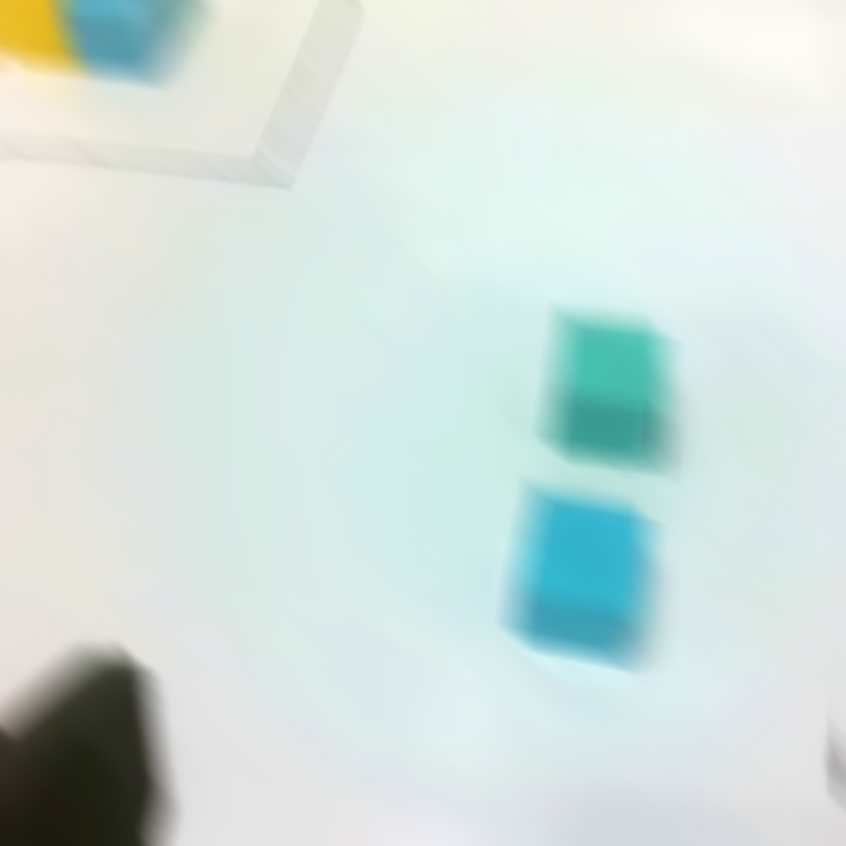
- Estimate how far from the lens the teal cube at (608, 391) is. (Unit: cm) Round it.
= 41
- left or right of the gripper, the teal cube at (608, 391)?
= right
